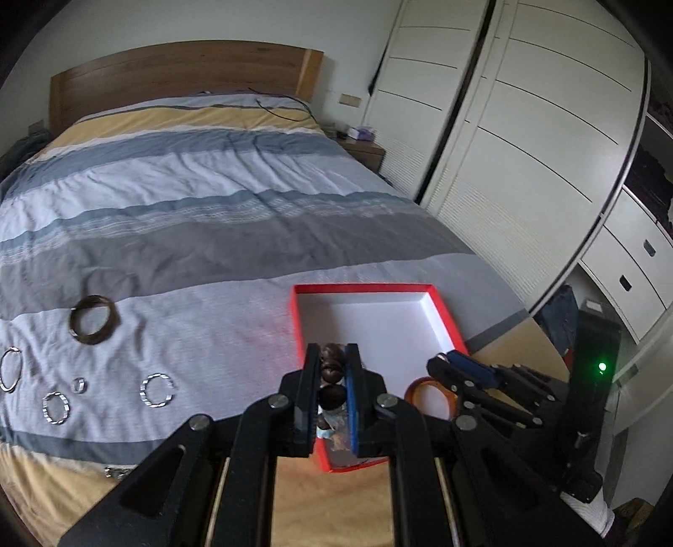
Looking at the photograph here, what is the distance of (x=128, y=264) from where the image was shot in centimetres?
29.1

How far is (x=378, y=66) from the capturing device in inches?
55.40

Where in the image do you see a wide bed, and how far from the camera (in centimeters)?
(176, 235), 35.8 centimeters

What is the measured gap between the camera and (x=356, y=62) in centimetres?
134.0

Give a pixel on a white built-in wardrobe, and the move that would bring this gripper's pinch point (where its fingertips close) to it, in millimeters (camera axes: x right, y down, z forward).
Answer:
(522, 139), offset (844, -676, 655)

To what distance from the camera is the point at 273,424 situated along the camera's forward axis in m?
0.069

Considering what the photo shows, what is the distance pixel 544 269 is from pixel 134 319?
1.291 metres

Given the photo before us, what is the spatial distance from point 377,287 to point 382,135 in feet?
5.448

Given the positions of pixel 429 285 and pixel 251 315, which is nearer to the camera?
pixel 251 315

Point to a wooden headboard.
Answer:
[176,80]

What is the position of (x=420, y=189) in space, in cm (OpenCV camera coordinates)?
(52.9, -56.2, 142.6)

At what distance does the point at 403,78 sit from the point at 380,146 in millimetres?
554

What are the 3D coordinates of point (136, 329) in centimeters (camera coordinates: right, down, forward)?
(-22.9, 5.4, 23.5)

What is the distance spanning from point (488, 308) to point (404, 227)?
24.9 cm

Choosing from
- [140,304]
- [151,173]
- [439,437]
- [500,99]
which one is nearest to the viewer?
[439,437]

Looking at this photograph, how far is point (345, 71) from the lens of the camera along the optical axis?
1375 millimetres

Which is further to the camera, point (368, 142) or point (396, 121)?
point (368, 142)

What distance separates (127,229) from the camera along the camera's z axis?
0.336 meters

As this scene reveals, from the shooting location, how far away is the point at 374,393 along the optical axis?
0.283ft

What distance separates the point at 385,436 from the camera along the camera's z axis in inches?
2.69

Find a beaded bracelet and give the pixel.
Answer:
(332,378)
